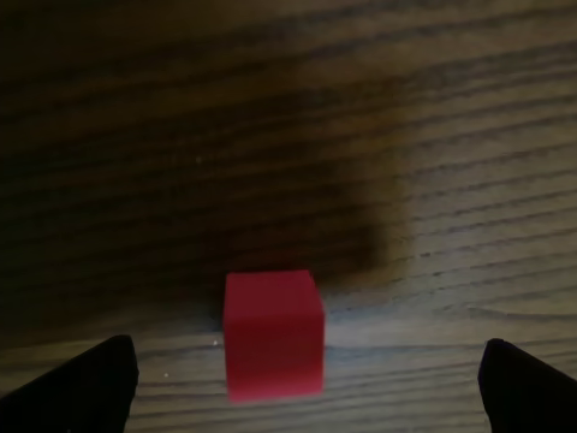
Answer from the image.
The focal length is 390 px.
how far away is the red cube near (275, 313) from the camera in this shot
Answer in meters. Around 0.098 meters
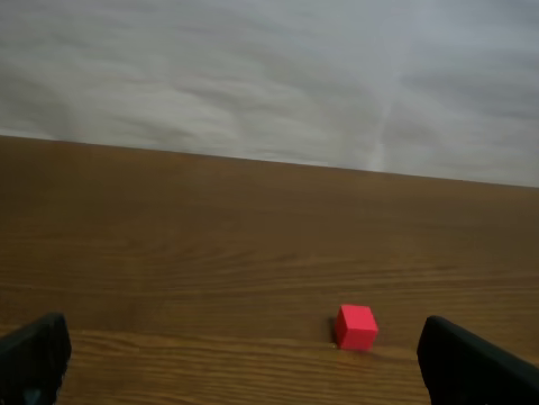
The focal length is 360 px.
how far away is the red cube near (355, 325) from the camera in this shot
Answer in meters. Around 0.302 meters
